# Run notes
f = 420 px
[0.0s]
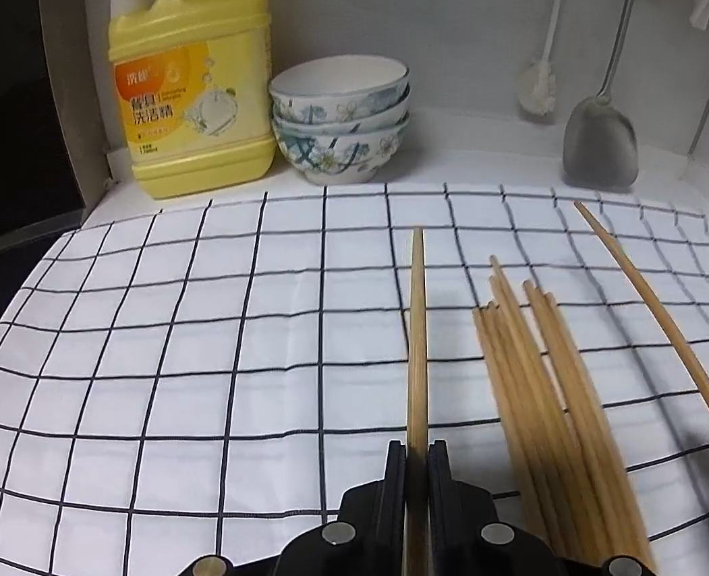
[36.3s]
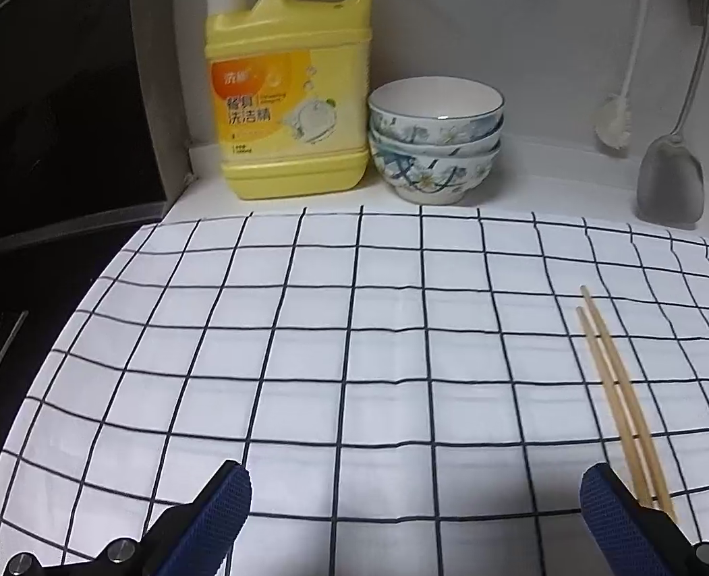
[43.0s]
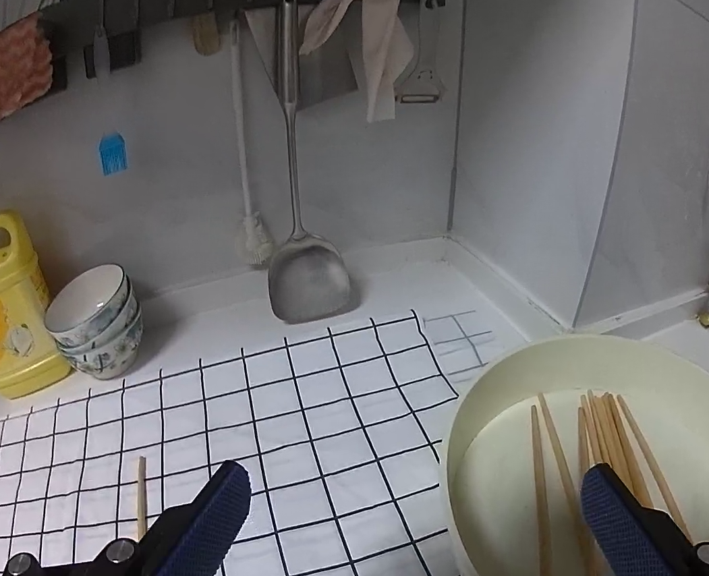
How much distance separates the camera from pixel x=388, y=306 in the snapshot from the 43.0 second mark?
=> approx. 51.0 cm
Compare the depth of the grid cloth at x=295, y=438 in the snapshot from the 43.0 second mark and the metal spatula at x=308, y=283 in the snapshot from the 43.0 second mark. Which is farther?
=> the metal spatula
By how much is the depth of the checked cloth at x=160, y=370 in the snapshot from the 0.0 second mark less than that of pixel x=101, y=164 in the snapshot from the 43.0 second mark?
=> 14.1 cm
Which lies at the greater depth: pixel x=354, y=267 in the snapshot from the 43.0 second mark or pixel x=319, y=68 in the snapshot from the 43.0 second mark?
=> pixel x=354, y=267 in the snapshot from the 43.0 second mark
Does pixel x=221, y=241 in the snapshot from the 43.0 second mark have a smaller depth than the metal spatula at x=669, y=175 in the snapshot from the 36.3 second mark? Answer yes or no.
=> no
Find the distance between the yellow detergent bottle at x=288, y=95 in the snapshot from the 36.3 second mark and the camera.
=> approx. 31.5 cm
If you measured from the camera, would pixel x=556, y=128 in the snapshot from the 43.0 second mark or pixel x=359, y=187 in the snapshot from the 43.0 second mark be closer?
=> pixel x=556, y=128 in the snapshot from the 43.0 second mark
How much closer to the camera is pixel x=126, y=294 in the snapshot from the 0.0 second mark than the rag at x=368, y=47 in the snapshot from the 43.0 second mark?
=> 11.6 cm
